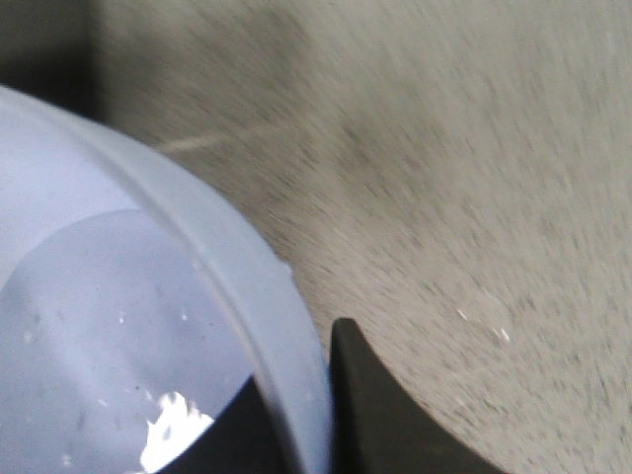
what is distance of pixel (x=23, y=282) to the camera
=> 0.157 meters
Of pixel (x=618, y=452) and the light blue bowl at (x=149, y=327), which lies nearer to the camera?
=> The light blue bowl at (x=149, y=327)
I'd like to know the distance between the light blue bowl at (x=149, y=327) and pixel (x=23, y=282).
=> 0.045 meters
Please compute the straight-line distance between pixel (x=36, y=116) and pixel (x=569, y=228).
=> 0.235 meters
